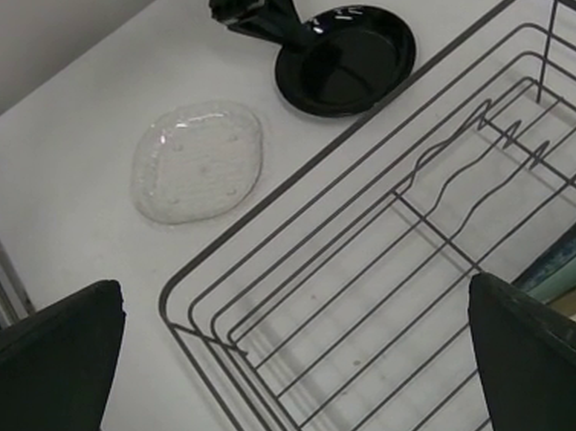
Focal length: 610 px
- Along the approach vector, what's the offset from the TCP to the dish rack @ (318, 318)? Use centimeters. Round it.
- approximately 18 centimetres
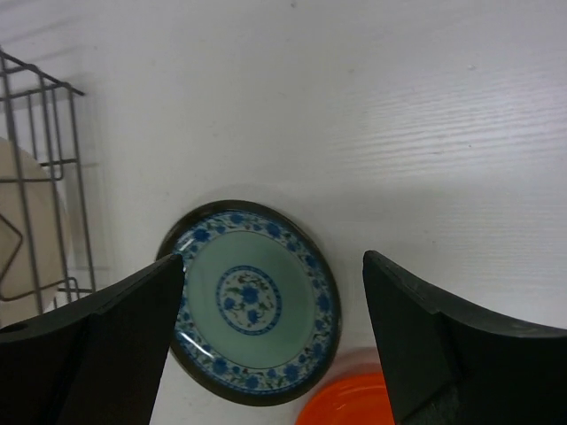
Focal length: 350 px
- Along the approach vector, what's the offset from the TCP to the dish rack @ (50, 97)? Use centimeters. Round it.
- approximately 21 centimetres
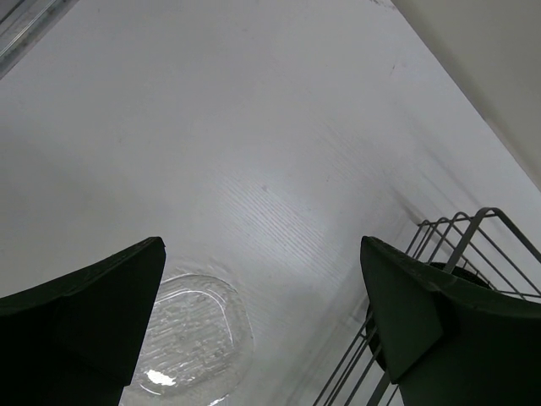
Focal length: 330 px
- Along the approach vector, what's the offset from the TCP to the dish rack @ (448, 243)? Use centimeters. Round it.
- approximately 17 centimetres
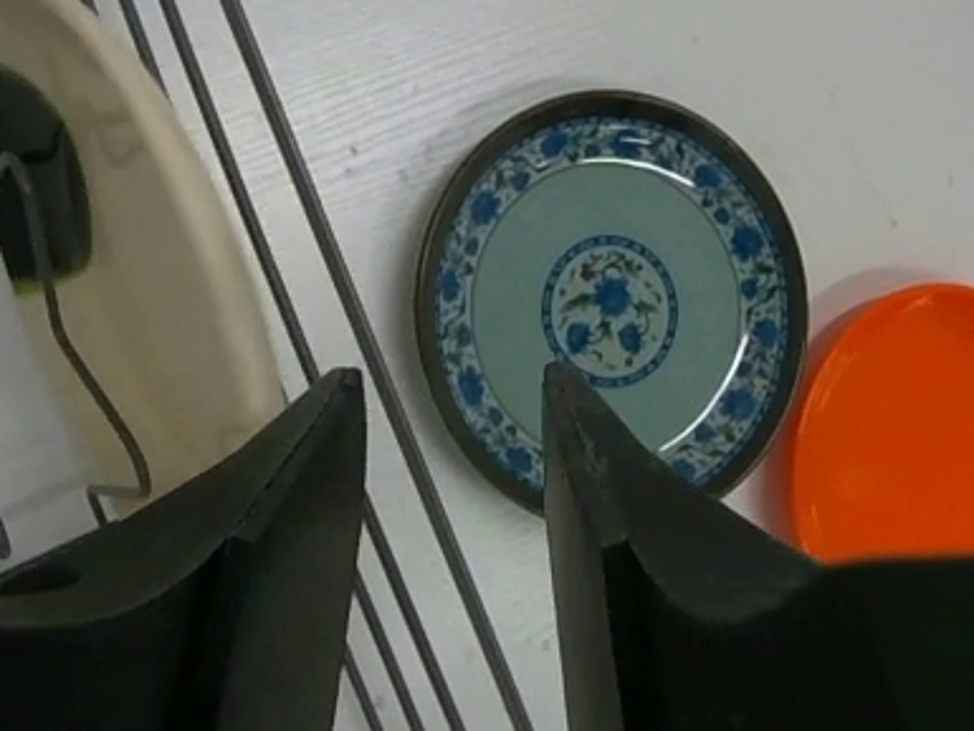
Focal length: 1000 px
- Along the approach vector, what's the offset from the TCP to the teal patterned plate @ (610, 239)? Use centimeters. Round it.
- approximately 15 centimetres
